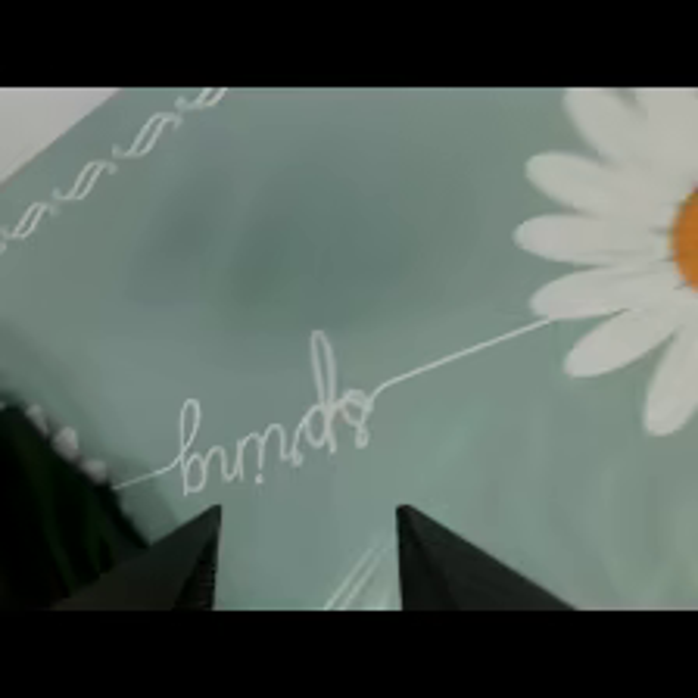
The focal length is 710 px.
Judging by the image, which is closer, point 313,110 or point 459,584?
point 459,584

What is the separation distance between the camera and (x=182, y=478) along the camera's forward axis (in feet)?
0.98

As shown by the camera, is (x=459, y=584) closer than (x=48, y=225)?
Yes

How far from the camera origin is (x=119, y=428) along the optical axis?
12.03 inches

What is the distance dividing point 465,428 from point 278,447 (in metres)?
0.07

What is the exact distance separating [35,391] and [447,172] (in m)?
0.20

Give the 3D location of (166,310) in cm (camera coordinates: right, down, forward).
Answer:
(-5.4, -3.1, 28.0)

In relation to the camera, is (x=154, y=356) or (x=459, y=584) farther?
(x=154, y=356)

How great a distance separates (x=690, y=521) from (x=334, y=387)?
12.1 centimetres

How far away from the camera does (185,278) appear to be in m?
0.27

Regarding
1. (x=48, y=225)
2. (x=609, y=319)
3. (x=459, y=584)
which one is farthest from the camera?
(x=48, y=225)

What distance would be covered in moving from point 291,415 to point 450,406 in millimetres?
61

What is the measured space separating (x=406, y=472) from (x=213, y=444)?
3.17 inches

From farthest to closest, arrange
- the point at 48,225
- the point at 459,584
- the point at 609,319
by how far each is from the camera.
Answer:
1. the point at 48,225
2. the point at 609,319
3. the point at 459,584

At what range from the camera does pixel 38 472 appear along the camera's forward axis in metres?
0.30

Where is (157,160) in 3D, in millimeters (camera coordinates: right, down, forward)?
(-54, -84, 264)

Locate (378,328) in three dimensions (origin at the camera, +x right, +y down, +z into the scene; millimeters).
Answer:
(26, -20, 244)

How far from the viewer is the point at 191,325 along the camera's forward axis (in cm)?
27.7

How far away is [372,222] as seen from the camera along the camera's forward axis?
236 mm

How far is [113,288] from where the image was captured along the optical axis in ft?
0.95

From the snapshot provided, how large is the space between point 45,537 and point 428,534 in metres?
0.19

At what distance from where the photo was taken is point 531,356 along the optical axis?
0.740ft

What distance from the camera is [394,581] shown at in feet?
0.89
